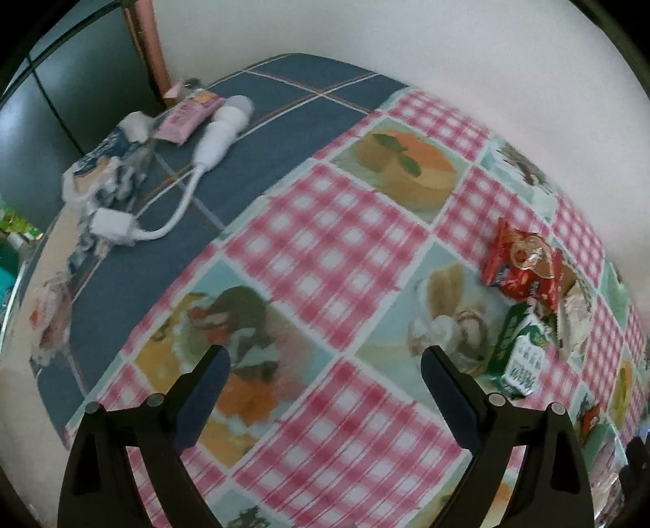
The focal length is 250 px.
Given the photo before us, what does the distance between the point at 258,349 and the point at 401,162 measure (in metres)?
0.215

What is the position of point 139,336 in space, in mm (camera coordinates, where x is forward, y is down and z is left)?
(158, 46, 149)

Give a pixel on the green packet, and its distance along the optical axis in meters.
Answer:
(520,349), 0.135 meters

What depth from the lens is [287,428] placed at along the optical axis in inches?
5.53

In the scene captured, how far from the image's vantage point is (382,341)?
163 mm

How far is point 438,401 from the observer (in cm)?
8.5

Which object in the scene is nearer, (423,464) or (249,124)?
(423,464)

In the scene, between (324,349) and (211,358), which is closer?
(211,358)

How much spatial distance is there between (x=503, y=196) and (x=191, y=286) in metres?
0.314

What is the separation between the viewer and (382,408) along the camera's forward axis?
147 mm

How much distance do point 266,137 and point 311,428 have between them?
27.5cm

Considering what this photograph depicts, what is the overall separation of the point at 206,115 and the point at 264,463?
36.4 centimetres

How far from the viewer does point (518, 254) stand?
0.161 metres

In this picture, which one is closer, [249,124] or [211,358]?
[211,358]

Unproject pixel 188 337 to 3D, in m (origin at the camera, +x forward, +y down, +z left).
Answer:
(0.160, 0.043, 0.099)

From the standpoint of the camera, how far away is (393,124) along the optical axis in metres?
0.245

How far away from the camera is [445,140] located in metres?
0.233

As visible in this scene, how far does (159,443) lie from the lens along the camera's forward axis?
0.152 ft
